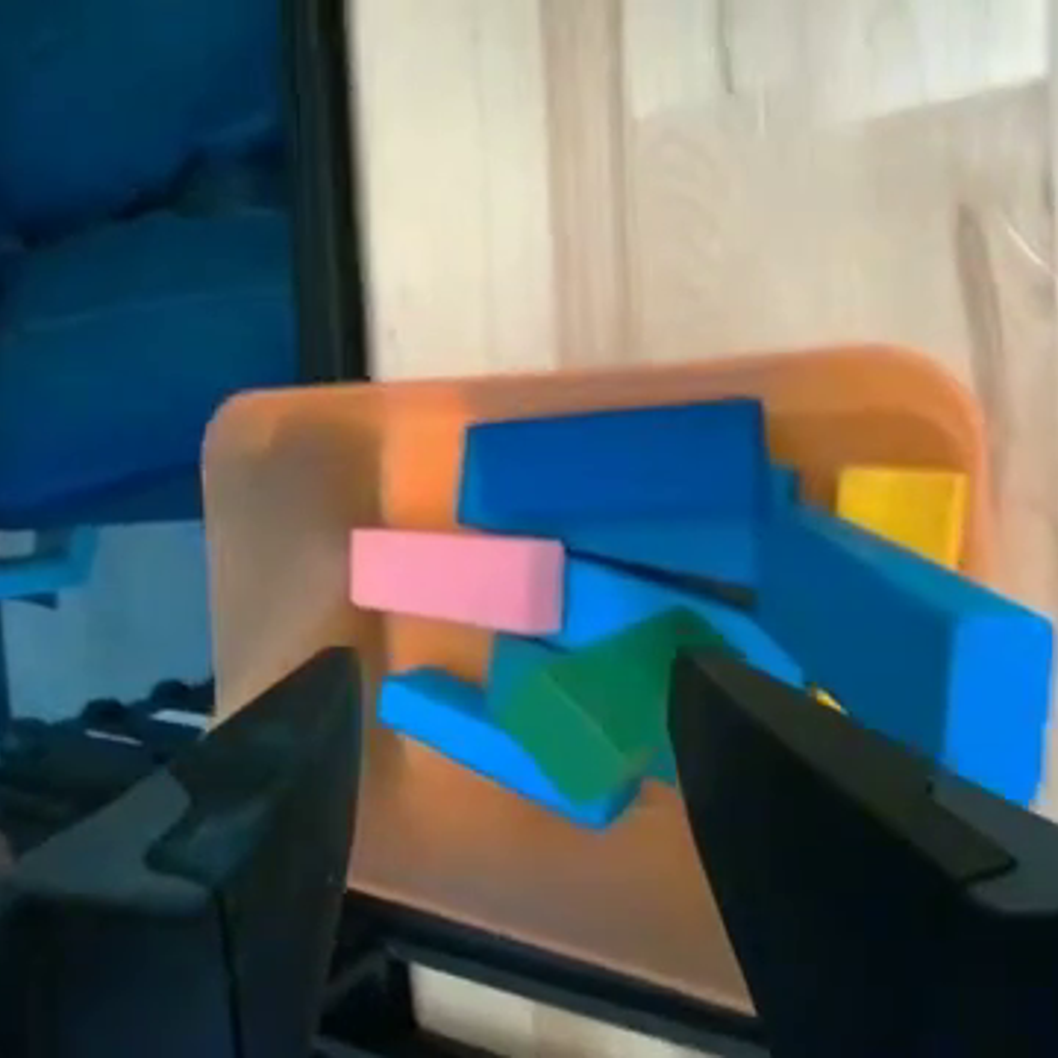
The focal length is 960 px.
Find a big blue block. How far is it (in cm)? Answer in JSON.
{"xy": [633, 483], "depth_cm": 22.7}
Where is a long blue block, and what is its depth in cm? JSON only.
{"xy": [430, 703], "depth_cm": 27.0}
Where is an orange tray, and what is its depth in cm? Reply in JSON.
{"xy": [333, 456], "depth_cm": 28.2}
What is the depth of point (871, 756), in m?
0.074
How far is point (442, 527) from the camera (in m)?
0.291
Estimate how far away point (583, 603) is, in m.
0.246
